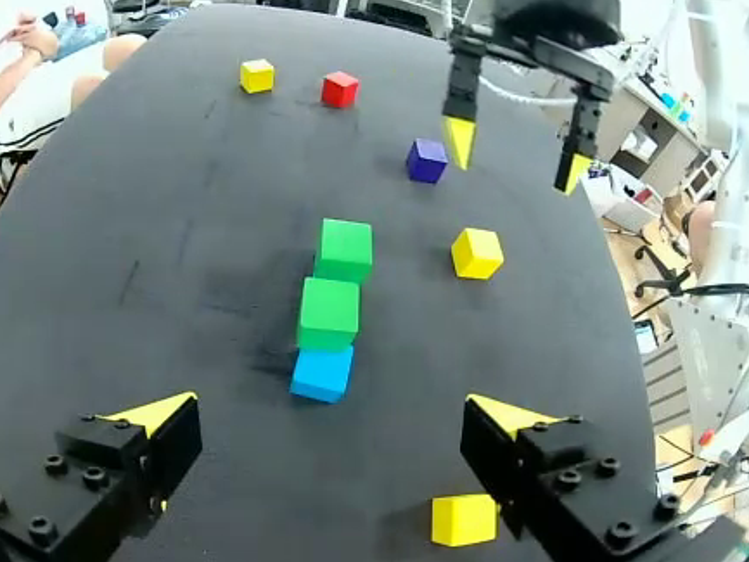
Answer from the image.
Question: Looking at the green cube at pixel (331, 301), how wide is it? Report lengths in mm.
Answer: 31

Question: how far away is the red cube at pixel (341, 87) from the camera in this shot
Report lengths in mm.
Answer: 375

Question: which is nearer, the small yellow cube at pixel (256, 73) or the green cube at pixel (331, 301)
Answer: green cube

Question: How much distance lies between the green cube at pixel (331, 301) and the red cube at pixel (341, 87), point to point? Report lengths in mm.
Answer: 286

